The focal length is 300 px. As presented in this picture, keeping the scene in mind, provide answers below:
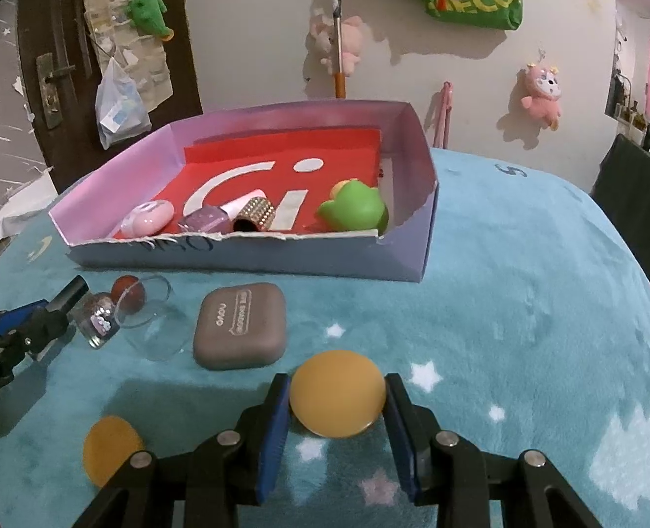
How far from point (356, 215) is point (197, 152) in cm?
28.1

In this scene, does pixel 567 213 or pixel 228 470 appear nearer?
pixel 228 470

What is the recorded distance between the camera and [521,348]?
13.7 centimetres

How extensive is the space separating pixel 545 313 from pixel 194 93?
1.501 m

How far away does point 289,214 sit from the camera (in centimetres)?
24.7

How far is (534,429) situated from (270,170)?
332 millimetres

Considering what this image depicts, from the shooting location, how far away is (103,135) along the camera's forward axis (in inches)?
27.73

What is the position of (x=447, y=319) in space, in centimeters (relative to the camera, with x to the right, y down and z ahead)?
(6.9, 3.0, 15.7)

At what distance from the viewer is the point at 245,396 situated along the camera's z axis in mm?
132

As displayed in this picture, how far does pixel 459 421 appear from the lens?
11.2cm

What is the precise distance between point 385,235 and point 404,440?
0.103 metres

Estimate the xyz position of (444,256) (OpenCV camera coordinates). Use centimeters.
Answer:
(8.2, -0.7, 19.7)

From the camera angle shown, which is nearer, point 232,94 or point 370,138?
point 370,138

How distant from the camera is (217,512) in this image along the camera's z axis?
0.044 meters

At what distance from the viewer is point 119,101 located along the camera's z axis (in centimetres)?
69.1

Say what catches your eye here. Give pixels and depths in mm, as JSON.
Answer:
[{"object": "box", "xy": [257, 260], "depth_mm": 184}, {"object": "orange ball", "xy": [338, 392], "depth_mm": 102}]

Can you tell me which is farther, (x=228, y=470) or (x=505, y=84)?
(x=505, y=84)

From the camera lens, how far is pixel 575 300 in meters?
0.157
